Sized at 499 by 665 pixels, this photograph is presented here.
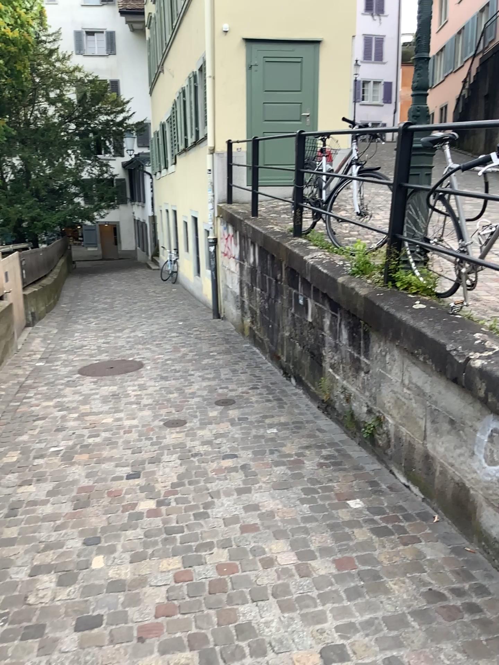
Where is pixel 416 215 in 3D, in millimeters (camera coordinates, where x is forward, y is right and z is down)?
(3535, 1071, -701)

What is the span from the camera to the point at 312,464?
3.56 m

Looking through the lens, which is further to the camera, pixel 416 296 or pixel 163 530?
pixel 416 296

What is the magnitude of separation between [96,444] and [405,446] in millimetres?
2196

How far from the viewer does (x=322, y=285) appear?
4.12 metres

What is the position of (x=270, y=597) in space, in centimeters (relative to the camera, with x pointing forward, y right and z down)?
(230, 9, 113)

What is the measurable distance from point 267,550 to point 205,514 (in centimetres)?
49

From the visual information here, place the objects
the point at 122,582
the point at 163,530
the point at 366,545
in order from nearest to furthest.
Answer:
1. the point at 122,582
2. the point at 366,545
3. the point at 163,530

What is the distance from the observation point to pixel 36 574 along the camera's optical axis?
8.33 ft

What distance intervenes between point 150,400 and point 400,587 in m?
3.10

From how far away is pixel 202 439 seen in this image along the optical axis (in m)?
4.05

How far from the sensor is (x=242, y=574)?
2.46m

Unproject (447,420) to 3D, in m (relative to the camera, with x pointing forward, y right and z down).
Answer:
(2.75, 0.99, 0.48)

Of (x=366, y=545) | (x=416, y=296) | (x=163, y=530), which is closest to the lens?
(x=366, y=545)

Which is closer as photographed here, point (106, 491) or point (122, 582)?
point (122, 582)

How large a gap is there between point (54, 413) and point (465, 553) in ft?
11.5

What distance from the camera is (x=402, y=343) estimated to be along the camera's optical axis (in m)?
3.08

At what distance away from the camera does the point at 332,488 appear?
3.23 metres

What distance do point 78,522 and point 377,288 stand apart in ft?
7.33

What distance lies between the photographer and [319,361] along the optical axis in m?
4.64

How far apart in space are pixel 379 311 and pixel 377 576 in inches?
58.3

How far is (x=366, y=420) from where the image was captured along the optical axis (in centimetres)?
376
